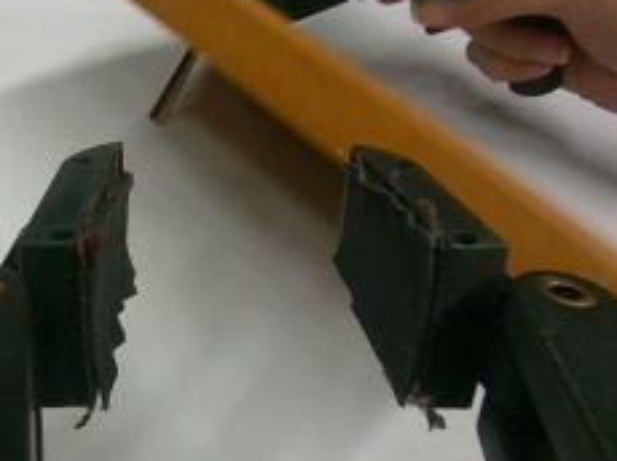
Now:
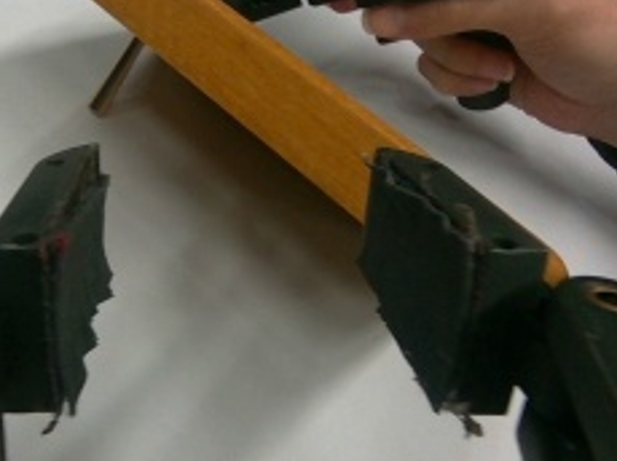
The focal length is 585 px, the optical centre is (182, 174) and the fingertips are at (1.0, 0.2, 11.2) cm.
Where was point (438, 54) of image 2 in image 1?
[488, 41]
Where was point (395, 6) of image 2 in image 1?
out of view
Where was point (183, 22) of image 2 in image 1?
[230, 28]
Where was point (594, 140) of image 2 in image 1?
out of view
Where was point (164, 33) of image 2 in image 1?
[213, 41]
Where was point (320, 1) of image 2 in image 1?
out of view
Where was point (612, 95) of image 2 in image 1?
out of view
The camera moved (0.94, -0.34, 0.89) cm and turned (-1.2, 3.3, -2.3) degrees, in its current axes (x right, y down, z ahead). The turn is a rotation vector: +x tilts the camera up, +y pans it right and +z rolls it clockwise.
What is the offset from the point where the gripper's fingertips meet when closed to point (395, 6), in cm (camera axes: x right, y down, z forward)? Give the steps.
Match in image 1: out of view, so can't triangulate
Estimated depth: about 22.6 cm
Right of the camera = (x - centre x) * depth / focal length = (395 - 182) * 22.6 / 585 = 8.2 cm
Down from the camera = (y - centre y) * depth / focal length = (6 - 174) * 22.6 / 585 = -6.5 cm
Offset = (right, down, depth) - fingertips = (8.2, -6.5, 22.6) - (1.0, 0.2, 11.2) = (7.2, -6.7, 11.4) cm
Between the fingers? no
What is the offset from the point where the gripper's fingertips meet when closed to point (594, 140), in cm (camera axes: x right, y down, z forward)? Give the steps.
Match in image 1: out of view, so can't triangulate
Estimated depth: about 26.8 cm
Right of the camera: about 19.1 cm
Down from the camera: about -1.6 cm
Offset = (right, down, depth) - fingertips = (19.1, -1.6, 26.8) - (1.0, 0.2, 11.2) = (18.1, -1.8, 15.6) cm
Between the fingers? no
